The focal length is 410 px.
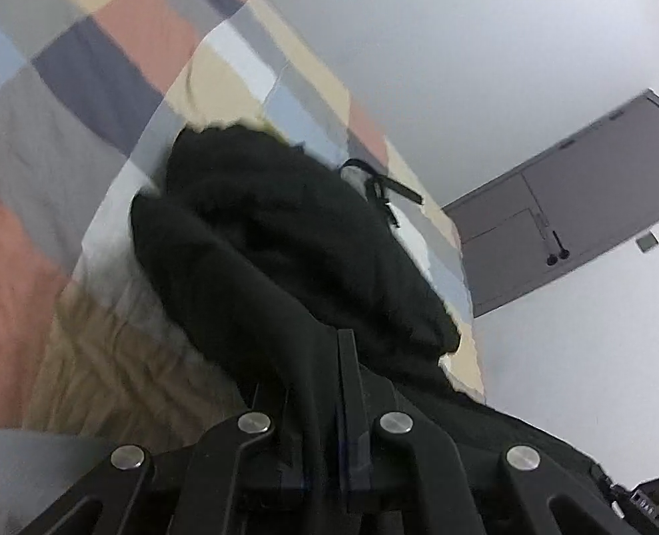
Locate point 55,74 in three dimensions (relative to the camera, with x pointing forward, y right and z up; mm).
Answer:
(371, -330, 224)

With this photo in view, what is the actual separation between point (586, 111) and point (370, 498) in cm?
264.9

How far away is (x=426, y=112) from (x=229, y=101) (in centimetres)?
174.6

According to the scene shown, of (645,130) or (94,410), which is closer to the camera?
(94,410)

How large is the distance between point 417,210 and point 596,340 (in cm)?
93.6

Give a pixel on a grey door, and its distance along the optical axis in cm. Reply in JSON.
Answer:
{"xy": [584, 201], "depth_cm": 179.1}

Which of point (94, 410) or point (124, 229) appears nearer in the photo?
point (94, 410)

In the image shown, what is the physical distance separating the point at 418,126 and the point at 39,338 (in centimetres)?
226.3

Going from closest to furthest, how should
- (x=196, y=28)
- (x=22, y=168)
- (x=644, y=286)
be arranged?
1. (x=22, y=168)
2. (x=196, y=28)
3. (x=644, y=286)

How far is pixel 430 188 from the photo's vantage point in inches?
98.37

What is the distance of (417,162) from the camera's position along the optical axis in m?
2.384

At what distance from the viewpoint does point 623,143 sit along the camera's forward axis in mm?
1778

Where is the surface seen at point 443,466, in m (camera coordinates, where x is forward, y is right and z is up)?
(0.065, 0.020, -0.036)

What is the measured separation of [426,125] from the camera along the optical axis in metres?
2.211

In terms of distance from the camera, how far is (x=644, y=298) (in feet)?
4.290

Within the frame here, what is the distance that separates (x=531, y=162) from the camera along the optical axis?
7.379 feet

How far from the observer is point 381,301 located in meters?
0.194

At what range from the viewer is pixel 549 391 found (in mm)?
1408

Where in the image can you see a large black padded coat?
(278, 235)
